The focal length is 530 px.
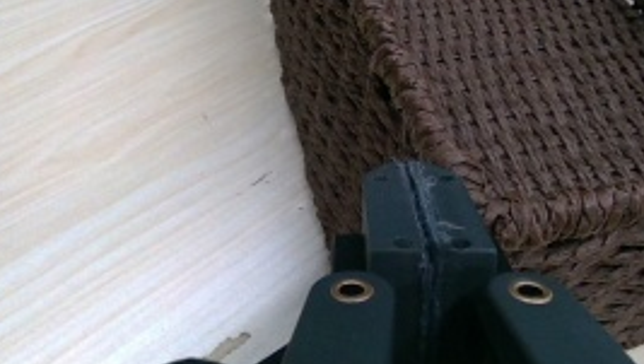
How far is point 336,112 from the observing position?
0.672 ft

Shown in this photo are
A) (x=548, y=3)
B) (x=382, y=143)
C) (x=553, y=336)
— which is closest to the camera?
(x=553, y=336)

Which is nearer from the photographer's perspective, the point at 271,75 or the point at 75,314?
the point at 75,314

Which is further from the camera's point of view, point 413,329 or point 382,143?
point 382,143

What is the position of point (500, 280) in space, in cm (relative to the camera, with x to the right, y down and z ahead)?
(2.6, 1.4, 7.3)

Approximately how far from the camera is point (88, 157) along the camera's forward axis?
26.4 centimetres

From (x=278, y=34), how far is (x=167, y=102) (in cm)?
7.4

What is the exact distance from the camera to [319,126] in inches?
9.13

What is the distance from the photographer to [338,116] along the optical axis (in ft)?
0.667

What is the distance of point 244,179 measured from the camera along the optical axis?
10.13 inches

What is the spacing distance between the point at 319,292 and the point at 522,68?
0.271 m

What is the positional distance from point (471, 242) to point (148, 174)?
0.685 feet

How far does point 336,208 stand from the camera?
0.214 m

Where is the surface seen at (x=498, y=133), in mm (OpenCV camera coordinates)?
(92, -25, 267)

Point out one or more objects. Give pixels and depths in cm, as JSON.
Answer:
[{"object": "basket", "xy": [596, 63], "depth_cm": 30.6}]

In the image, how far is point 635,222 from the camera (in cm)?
13.3

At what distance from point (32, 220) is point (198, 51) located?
133 mm

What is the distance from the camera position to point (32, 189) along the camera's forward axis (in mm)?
252
